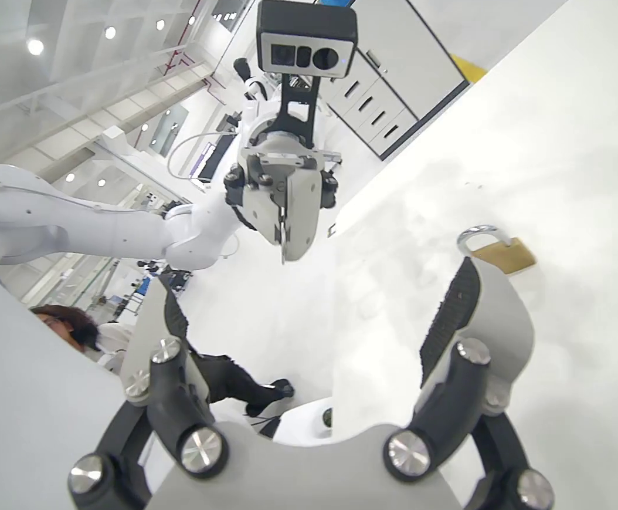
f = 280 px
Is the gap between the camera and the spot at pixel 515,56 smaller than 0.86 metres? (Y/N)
Y.

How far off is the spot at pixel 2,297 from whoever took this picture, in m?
0.277 metres.

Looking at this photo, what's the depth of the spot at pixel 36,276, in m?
3.732 metres.

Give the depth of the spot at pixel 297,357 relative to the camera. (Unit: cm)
177.3 centimetres.

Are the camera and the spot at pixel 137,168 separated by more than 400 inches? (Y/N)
N.

